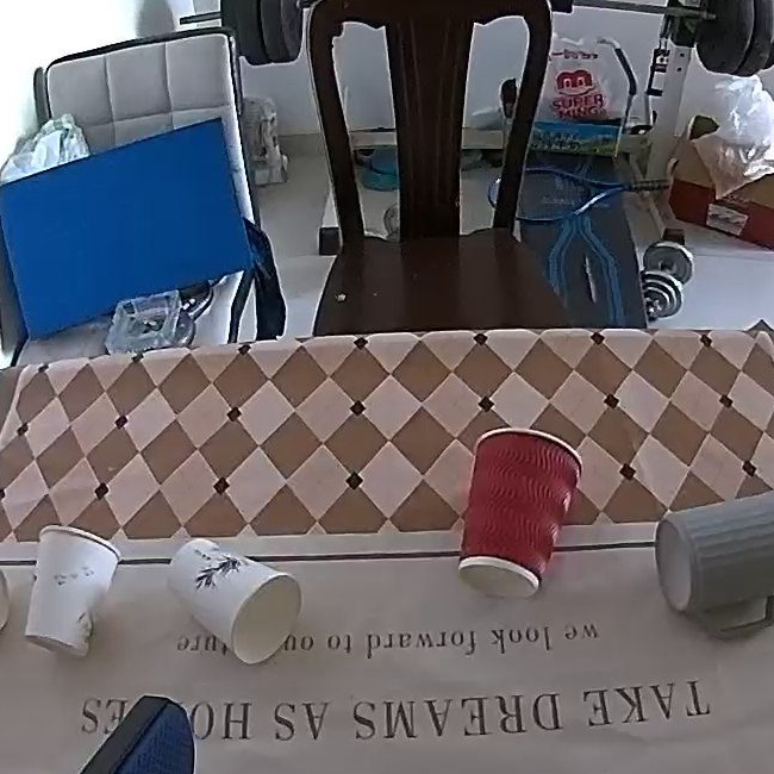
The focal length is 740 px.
After an up-down flip of the picture, where would the grey mug sit relative to the white paper cup at pixel (76, 566): right or left?
right
Which side of the red cup at pixel (526, 474) is the inner side, facing the white paper cup at pixel (76, 566), in the image, left or right?
left
Horizontally speaking, is the red cup at pixel (526, 474) between the grey mug and the right edge of the image?
no
